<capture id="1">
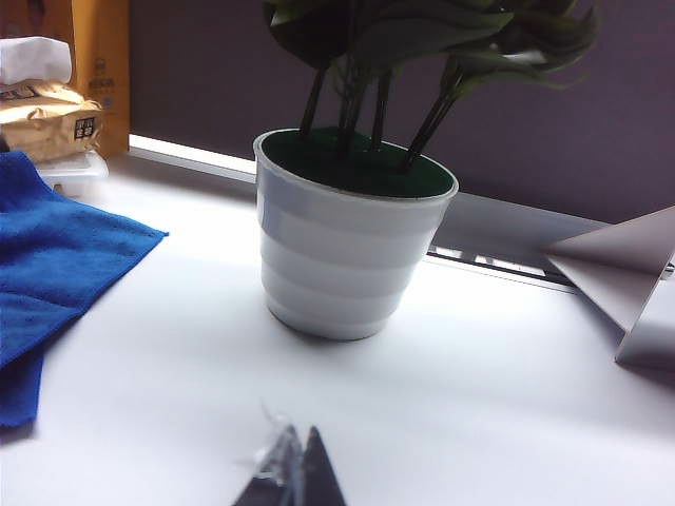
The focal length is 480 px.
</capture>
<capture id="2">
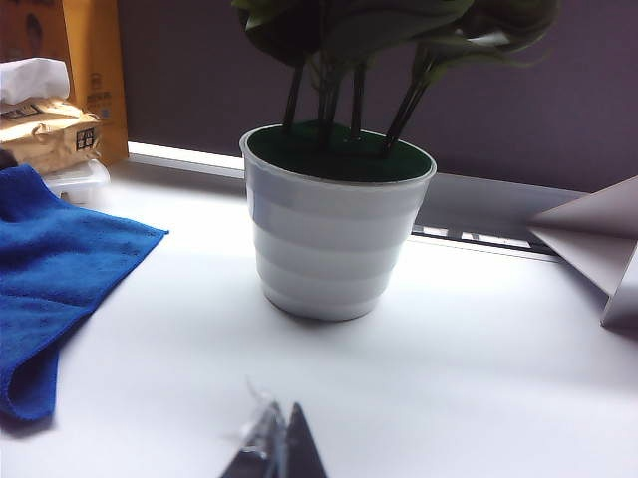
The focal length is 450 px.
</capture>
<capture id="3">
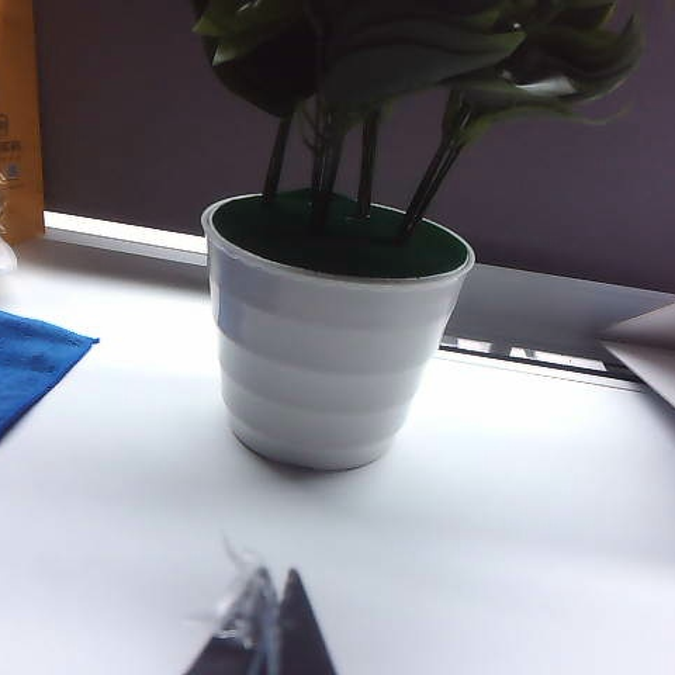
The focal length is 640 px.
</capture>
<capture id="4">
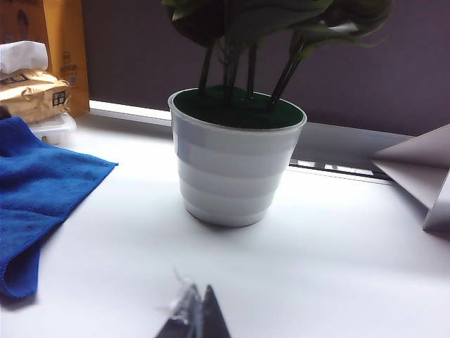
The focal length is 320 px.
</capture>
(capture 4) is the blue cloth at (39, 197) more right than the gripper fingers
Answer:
No
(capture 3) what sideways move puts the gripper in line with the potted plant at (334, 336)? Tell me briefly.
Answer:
0.6 cm right.
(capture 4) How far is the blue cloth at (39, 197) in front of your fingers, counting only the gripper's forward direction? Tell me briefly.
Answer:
About 25.7 cm.
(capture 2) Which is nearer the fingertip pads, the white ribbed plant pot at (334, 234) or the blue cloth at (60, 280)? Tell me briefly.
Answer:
Should be the white ribbed plant pot.
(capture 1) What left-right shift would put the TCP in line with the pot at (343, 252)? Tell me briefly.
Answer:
That's 0.5 cm right.
